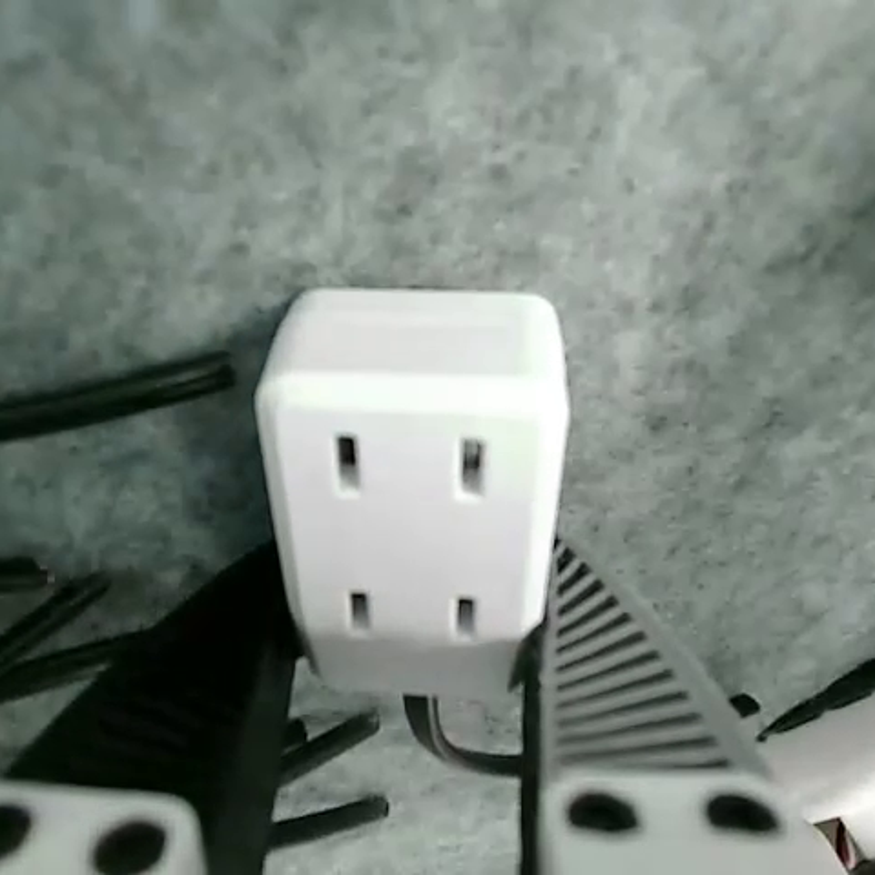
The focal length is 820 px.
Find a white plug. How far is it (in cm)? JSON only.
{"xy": [412, 409], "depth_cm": 8.3}
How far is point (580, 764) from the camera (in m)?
0.081
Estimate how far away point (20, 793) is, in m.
0.076
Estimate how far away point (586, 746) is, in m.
0.084
